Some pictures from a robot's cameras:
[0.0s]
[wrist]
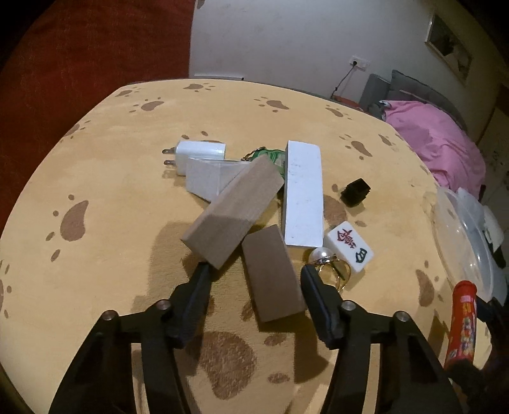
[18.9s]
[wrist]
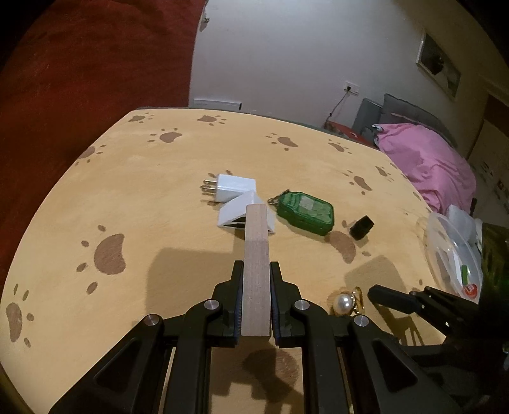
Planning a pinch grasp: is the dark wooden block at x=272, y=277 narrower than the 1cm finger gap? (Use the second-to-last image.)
Nope.
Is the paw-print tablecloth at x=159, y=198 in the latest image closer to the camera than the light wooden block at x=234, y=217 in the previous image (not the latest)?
Nope.
